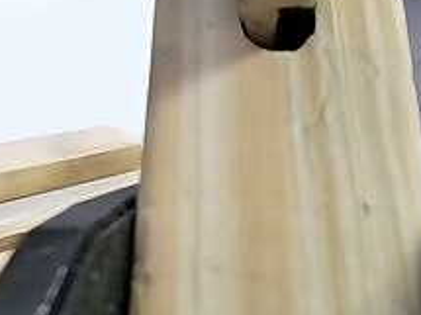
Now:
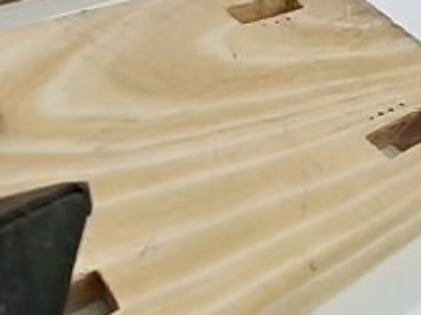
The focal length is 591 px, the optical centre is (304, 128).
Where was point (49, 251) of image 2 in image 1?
on the gripper
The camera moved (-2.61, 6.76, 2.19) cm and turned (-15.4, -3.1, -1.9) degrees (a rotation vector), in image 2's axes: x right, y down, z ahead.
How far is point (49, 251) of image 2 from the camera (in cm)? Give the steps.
In image 1: it moves with the camera, so can't triangulate
Depth by eye ≈ 8.5 cm
